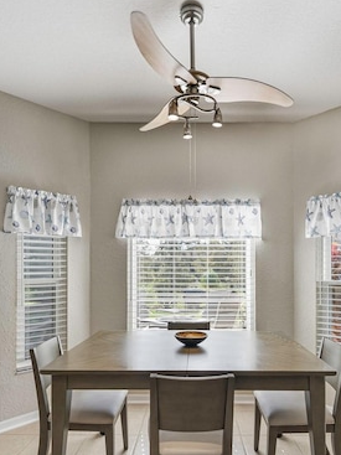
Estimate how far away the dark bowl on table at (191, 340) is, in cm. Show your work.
Endpoints: (174, 335), (207, 336)
Physical span ≈ 20.6 cm
Span in pixels = √((207 − 174)² + (336 − 335)²) = 33 px
Focal length ≈ 390 px
Depth = focal length × physical span / span in pixels = 390 × 20.6 / 33 = 243.5 cm
